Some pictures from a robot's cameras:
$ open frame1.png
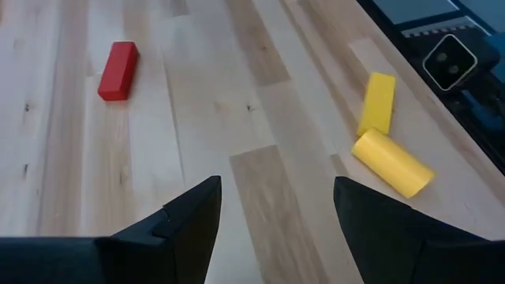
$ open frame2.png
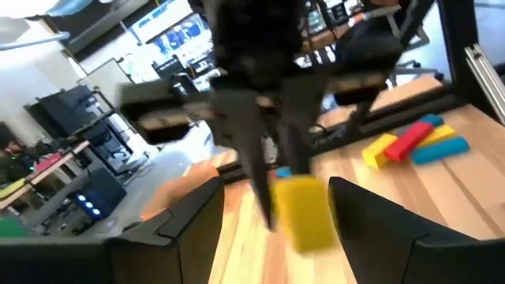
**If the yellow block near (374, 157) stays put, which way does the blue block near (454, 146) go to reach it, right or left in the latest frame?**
Left

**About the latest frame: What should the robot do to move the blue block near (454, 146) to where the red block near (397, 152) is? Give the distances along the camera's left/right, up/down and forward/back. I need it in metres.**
Left: 0.071 m; down: 0.011 m; forward: 0.036 m

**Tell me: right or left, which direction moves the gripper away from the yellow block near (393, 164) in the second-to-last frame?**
Left

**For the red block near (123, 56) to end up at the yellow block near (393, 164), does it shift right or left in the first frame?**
Right

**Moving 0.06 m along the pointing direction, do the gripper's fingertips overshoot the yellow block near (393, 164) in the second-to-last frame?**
No

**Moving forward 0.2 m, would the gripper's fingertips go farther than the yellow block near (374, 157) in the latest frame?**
No

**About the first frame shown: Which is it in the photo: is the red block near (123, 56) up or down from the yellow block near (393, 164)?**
Up

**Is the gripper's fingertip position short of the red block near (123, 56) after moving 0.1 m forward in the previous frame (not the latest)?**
Yes

